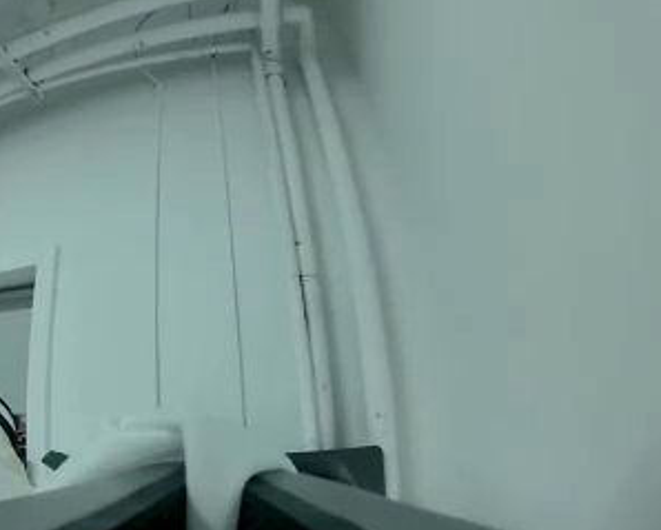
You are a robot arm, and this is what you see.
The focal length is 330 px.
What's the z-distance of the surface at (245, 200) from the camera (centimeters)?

About 127.3 centimeters from the camera.

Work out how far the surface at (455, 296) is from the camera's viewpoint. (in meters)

About 1.057 meters from the camera.

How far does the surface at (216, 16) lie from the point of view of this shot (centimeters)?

I'd say 130.1 centimeters.

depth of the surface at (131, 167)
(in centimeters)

Approximately 127.8 centimeters.

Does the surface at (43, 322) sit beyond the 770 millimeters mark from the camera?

yep

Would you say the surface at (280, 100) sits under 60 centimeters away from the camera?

nope

